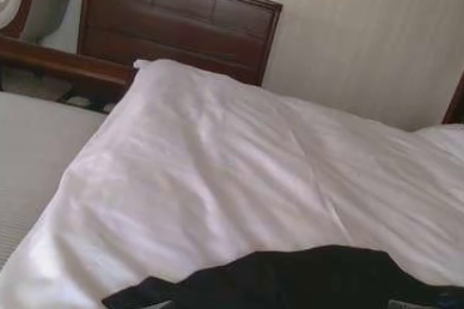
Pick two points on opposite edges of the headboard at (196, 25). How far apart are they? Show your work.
Real size ~ 113.5 cm
Endpoints: (83, 0), (270, 43)
Apparent size = sqrt((270 - 83)**2 + (43 - 0)**2) = 192 px
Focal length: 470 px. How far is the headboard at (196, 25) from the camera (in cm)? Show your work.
Depth = focal length * real size / apparent size = 470 * 113.5 / 192 = 277.8 cm
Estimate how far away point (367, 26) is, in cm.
341.8
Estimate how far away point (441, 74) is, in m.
3.618
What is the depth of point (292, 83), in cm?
352.6
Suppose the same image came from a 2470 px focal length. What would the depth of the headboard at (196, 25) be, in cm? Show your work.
Depth = focal length * real size / apparent size = 2470 * 113.5 / 192 = 1460.1 cm
